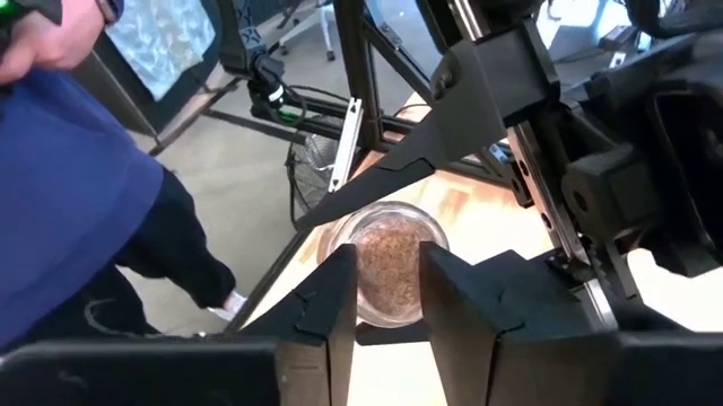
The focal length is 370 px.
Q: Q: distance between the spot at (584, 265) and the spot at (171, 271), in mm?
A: Roughly 1091 mm
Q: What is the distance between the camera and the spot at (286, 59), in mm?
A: Roughly 2559 mm
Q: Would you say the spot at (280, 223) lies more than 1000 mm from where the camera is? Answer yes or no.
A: Yes
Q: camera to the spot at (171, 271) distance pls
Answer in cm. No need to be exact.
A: Roughly 102 cm
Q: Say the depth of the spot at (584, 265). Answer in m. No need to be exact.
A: Roughly 0.12 m
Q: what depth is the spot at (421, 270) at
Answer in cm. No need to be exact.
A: Roughly 10 cm
